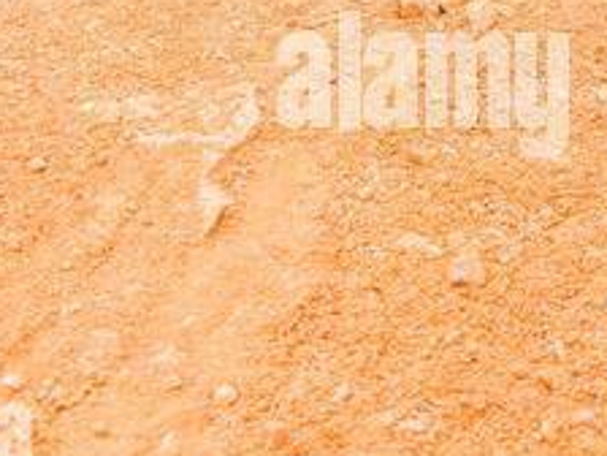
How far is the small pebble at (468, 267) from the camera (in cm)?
324.8
